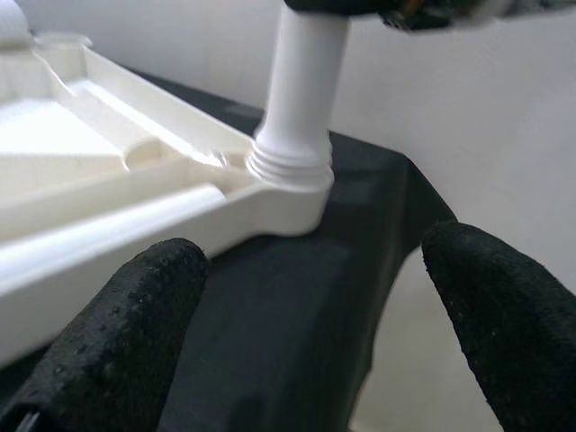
- I'd like the distance from the camera to the spot at pixel <26, 244>.
A: 235 mm
B: 167 mm
- B
- Would you say the spot at pixel <167, 378> is behind the spot at pixel <78, 409>, depth-wise, from the camera's view?
A: No
B: Yes
- B
- Looking at this photo, what's the depth of the spot at pixel <141, 360>?
A: 113 mm
B: 64 mm
C: 202 mm
- B
